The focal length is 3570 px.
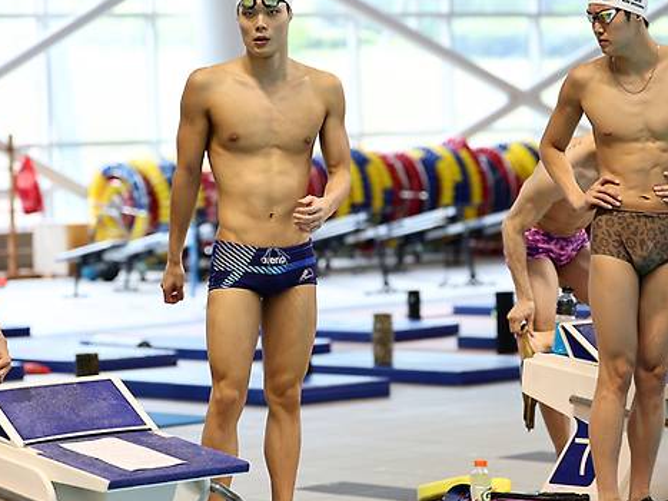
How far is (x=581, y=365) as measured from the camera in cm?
1370

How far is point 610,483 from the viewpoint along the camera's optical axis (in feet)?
41.1

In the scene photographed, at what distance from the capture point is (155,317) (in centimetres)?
3733

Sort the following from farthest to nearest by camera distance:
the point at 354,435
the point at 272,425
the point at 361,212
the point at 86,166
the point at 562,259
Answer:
the point at 86,166, the point at 361,212, the point at 354,435, the point at 562,259, the point at 272,425

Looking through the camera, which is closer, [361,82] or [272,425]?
[272,425]

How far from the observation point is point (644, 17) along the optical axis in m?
12.5

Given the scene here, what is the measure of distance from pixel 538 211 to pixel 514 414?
7.31 m

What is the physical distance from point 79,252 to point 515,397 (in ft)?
67.9

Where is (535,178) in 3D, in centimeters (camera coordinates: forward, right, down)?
(1474, 83, -30)

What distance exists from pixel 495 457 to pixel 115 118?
39353 millimetres

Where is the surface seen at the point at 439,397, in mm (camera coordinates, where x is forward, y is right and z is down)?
(24059, 713, 988)

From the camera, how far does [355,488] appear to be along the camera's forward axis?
665 inches

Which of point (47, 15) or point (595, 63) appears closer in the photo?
point (595, 63)

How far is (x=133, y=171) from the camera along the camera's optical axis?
46347mm

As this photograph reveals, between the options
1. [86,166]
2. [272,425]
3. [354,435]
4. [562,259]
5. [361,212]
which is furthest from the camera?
[86,166]

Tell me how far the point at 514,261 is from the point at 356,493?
2.23m

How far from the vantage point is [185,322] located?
35.8 meters

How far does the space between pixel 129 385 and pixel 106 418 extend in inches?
553

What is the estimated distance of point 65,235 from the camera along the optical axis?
163 ft

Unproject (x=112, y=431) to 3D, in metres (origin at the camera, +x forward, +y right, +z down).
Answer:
(10.75, -0.67, 0.55)

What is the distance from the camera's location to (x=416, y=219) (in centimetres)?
4789

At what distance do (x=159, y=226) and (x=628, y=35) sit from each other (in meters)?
34.5

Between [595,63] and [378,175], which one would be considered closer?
[595,63]
